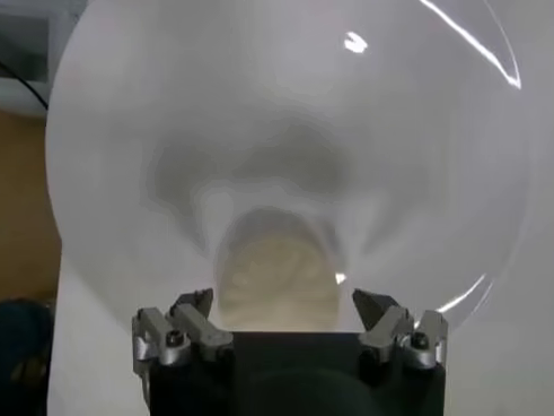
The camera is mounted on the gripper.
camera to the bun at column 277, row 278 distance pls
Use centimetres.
around 24.1 cm
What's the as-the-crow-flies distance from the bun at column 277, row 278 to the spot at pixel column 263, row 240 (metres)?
around 0.029 m
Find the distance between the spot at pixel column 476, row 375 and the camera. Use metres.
around 0.286 m
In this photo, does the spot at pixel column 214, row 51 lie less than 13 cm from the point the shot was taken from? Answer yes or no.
no
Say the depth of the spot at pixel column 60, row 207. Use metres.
around 0.228 m
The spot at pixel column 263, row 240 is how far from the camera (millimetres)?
around 254 mm
